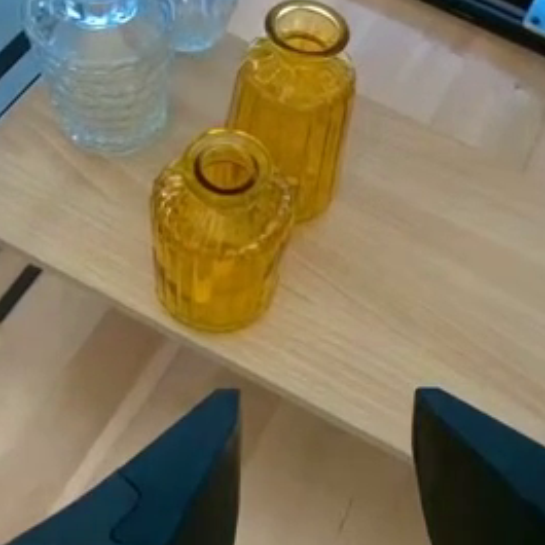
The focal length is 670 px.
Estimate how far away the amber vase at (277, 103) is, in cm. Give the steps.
Real size ~ 5.4 cm
Endpoints: (233, 94), (347, 118)
Apparent size = sqrt((347 - 233)**2 + (118 - 94)**2) = 116 px
Distance = focal length * real size / apparent size = 670 * 5.4 / 116 = 31.2 cm
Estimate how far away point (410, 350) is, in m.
0.340
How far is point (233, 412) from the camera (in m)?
0.094
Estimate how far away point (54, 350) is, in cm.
47.1
